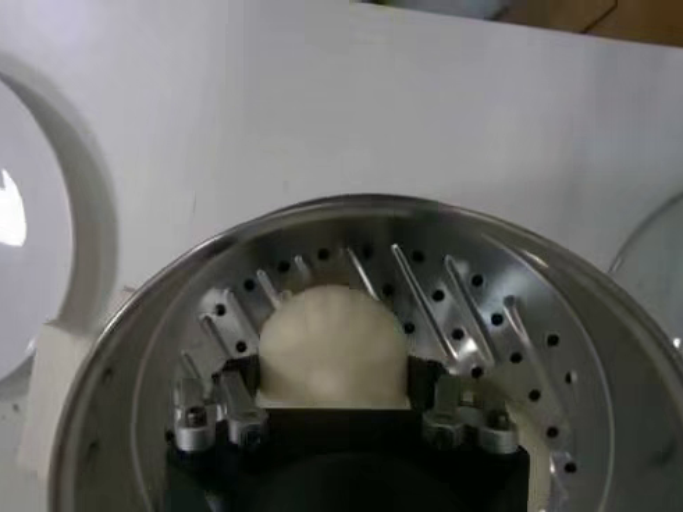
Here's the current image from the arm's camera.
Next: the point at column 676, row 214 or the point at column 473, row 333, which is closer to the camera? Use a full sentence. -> Of the two, the point at column 676, row 214 and the point at column 473, row 333, the one nearest the camera is the point at column 473, row 333.
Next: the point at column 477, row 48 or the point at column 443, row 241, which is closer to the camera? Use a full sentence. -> Of the two, the point at column 477, row 48 and the point at column 443, row 241, the one nearest the camera is the point at column 443, row 241.
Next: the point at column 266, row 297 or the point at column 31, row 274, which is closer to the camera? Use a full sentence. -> Of the two, the point at column 266, row 297 and the point at column 31, row 274, the one nearest the camera is the point at column 266, row 297.
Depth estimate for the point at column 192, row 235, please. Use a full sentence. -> From the lens, the point at column 192, row 235 is about 40.1cm away.
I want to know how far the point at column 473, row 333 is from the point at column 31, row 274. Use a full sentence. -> distance from the point at column 473, row 333 to the point at column 31, row 274 is roughly 38.7cm
